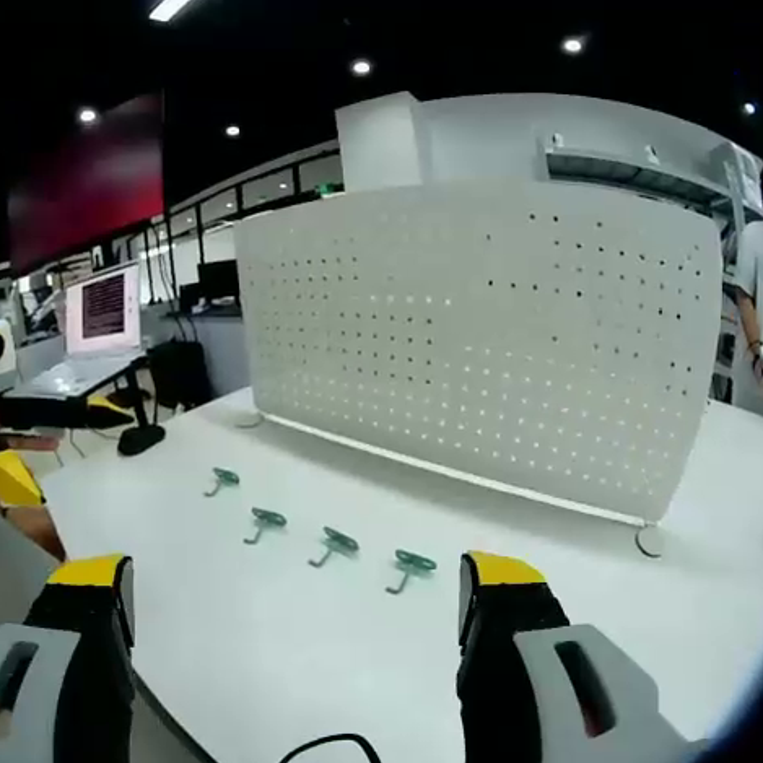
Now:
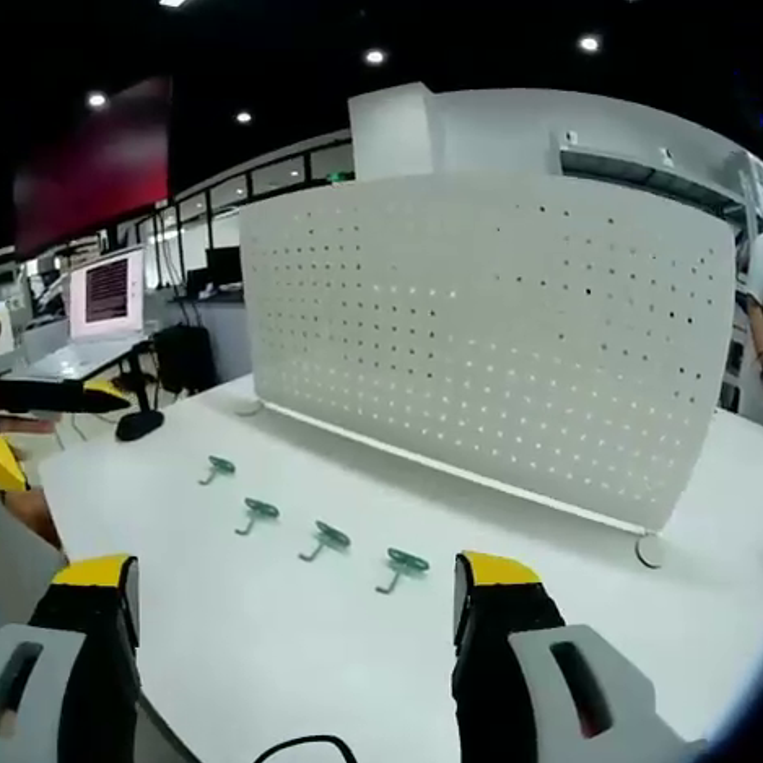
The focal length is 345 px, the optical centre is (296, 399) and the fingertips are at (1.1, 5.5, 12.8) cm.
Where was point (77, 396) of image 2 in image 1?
[81, 412]
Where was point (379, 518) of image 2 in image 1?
[385, 522]
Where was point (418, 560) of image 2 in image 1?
[425, 560]
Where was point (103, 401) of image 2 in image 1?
[106, 416]
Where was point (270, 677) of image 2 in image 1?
[285, 682]
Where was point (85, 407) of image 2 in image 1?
[88, 423]
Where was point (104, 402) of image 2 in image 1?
[107, 418]
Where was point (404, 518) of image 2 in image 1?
[408, 521]
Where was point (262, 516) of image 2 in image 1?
[269, 525]
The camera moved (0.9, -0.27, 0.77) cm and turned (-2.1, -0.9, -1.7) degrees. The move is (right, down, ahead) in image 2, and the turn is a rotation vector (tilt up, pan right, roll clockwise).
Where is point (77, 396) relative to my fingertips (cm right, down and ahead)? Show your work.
Same point in image 1: (81, 412)
Lens distortion: too large to triangulate
Estimated depth ≈ 26.6 cm
Right of the camera ≈ -19.8 cm
Down from the camera ≈ -0.3 cm
Offset = (right, down, depth) − fingertips = (-19.8, -0.3, 26.6) − (1.1, 5.5, 12.8) = (-20.9, -5.8, 13.8) cm
Between the fingers? no
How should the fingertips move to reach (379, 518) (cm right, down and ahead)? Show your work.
Same point in image 1: (385, 522)
Lens distortion: small
Without the rotation = (385, 522) rotated by (2.1, 0.9, 1.7) degrees = (386, 511)
Shift in x = 386 − 379 = 7 px, too small to triangulate
Estimated depth ≈ 36.0 cm
Right of the camera ≈ 9.3 cm
Down from the camera ≈ 13.2 cm
Offset = (right, down, depth) − fingertips = (9.3, 13.2, 36.0) − (1.1, 5.5, 12.8) = (8.2, 7.7, 23.2) cm
Between the fingers? no
